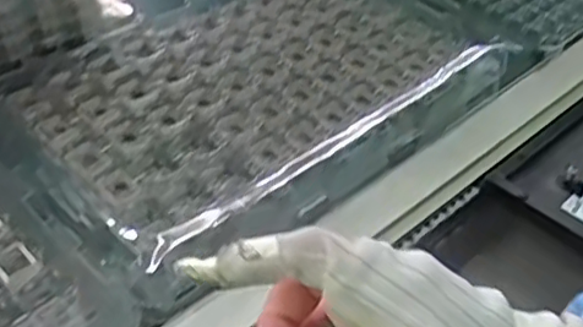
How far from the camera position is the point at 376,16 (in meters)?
0.596

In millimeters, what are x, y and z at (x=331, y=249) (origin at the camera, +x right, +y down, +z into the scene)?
(15, 33, 277)

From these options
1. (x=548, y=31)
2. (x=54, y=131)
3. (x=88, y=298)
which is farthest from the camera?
(x=548, y=31)

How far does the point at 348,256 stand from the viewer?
0.275 metres

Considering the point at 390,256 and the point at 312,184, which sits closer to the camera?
the point at 390,256

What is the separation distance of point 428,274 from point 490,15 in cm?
43.4

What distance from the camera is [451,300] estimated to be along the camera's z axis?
270mm

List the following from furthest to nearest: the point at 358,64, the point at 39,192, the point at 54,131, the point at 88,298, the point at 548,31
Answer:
1. the point at 548,31
2. the point at 358,64
3. the point at 54,131
4. the point at 39,192
5. the point at 88,298

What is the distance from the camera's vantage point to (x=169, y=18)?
0.579 meters

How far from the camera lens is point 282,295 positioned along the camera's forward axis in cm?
30.7

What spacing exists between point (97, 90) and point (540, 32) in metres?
0.379

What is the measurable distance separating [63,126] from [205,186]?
0.361 feet

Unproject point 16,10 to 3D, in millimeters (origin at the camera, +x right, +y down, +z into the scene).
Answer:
(-200, -111, 558)

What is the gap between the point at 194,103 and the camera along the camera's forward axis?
0.513 m

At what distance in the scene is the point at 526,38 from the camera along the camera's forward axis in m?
0.638

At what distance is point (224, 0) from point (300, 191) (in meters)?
0.223

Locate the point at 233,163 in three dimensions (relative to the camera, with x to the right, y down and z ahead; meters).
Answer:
(-0.037, 0.000, 0.472)

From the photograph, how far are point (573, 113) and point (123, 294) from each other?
0.368 metres

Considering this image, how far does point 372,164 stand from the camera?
0.485 metres

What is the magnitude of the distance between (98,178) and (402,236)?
0.196 meters

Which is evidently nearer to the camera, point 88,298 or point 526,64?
point 88,298

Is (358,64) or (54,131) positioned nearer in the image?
(54,131)

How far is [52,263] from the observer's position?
40.9 centimetres
